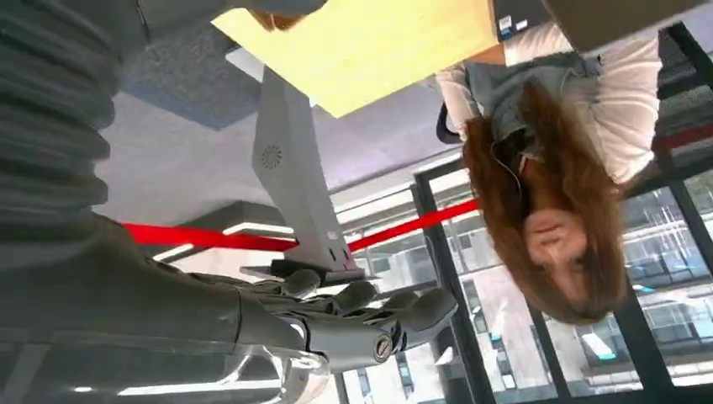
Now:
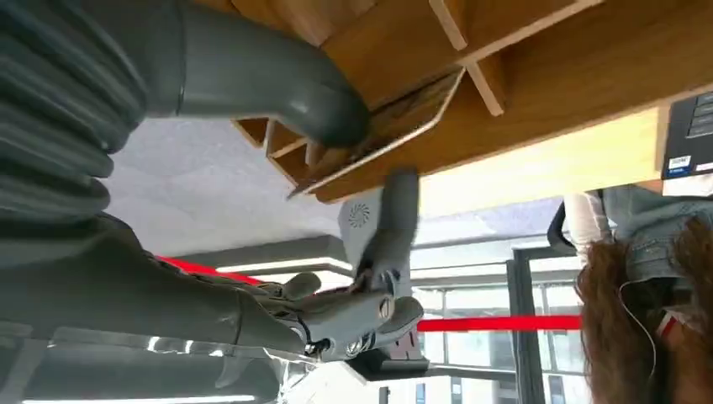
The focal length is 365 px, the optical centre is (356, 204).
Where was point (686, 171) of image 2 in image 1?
[511, 31]
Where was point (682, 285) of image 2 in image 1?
[528, 133]
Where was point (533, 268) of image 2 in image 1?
[434, 189]
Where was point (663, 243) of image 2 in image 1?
[513, 106]
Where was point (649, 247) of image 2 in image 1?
[505, 112]
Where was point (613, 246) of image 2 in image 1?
[482, 119]
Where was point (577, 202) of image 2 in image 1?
[452, 93]
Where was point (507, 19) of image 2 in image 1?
out of view
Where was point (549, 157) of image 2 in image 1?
[421, 34]
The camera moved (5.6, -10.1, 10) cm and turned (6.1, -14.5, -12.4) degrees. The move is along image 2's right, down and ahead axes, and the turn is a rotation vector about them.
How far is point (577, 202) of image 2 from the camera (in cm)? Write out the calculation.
Same point in image 1: (452, 93)
Lens distortion: small
With the camera's turn undone = (452, 93) rotated by (-6.1, 14.5, 12.4) degrees = (576, 160)
Shift in y = 160 - 202 = -42 px
Pixels from centre = 160 - 204 = -44 px
Depth = (focal length * move down - pixels from centre * move ahead) / shift = (365 * (-10.1) - (-44) * 10) / (-42) = (-3686.5 - (-440)) / (-42) = -3246.5 / (-42) = 77.3 cm
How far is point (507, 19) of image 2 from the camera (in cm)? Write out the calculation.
Same point in image 1: out of view, so can't triangulate
Depth ~ 10.7 cm
